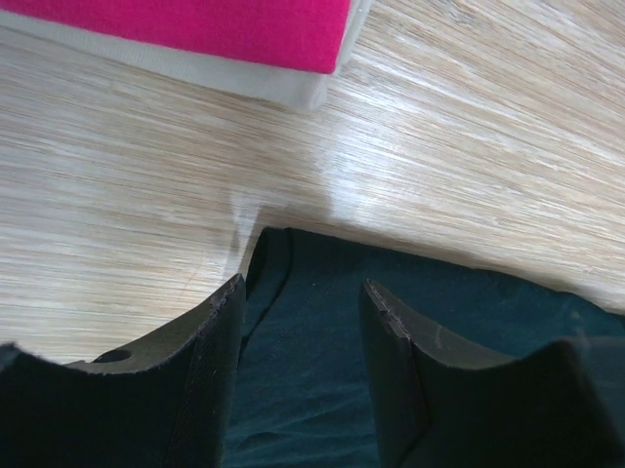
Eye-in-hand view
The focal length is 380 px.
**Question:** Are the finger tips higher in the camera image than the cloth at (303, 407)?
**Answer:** yes

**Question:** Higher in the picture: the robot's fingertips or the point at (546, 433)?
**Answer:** the robot's fingertips

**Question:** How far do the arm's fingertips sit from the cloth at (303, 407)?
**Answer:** 11.1 centimetres

